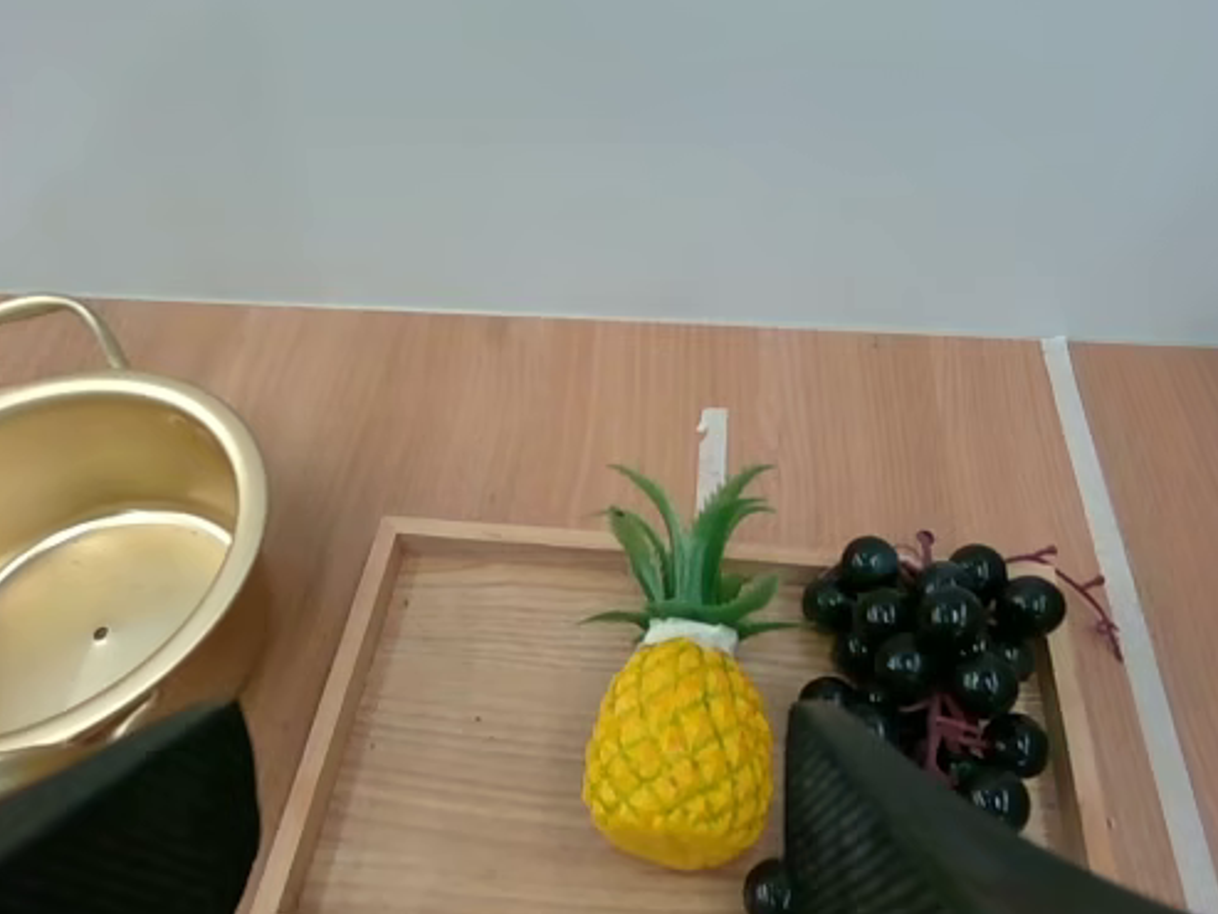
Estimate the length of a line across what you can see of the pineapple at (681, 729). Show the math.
Real size ≈ 10.9 cm
Opposite edges: (673, 868), (695, 520)
Apparent size = √((695 - 673)² + (868 - 520)²) = 349 px
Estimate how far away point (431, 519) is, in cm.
37.9
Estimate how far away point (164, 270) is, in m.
0.49
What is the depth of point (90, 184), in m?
0.45
